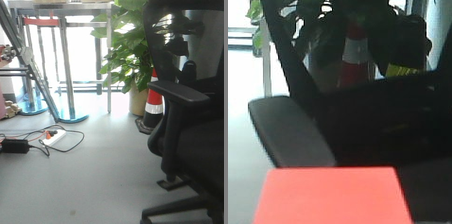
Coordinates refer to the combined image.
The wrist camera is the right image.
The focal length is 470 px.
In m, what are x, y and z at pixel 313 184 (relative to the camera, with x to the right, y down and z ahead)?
(-0.006, 0.018, 0.114)

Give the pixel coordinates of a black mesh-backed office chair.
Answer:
[403, 115]

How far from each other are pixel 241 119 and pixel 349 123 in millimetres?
1011

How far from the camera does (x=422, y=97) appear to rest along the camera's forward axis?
118.9 cm

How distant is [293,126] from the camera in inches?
28.85

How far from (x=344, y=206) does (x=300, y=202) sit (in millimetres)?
10

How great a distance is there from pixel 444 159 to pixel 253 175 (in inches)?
33.93

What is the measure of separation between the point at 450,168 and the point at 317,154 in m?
0.422

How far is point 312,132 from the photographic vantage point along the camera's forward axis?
0.719 metres

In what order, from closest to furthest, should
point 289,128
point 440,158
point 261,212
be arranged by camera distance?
point 261,212, point 289,128, point 440,158

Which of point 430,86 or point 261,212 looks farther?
point 430,86

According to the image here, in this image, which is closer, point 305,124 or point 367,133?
point 305,124

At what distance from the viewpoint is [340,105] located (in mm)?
1078

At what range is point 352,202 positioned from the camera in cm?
10.6

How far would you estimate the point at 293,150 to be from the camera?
0.672m

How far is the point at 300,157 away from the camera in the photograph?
2.162ft

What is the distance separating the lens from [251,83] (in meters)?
2.331

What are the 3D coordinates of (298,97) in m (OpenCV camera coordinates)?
(-0.086, -0.032, 0.969)
